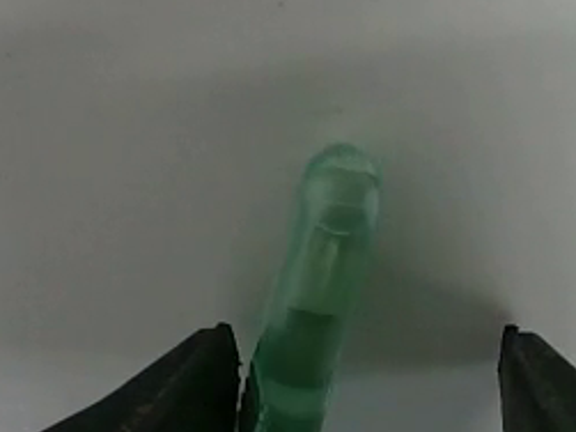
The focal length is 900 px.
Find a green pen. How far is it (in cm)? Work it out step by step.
Location: (292, 368)
Endpoints: (250, 374), (329, 397)
Apparent size = √((329 − 250)² + (397 − 374)²) = 82 px
Real size ≈ 1.3 cm
Distance from the camera = focal length × real size ÷ apparent size = 900 × 1.3 ÷ 82 = 14.3 cm
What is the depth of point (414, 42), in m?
0.132
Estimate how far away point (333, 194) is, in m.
0.139
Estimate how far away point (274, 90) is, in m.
0.136
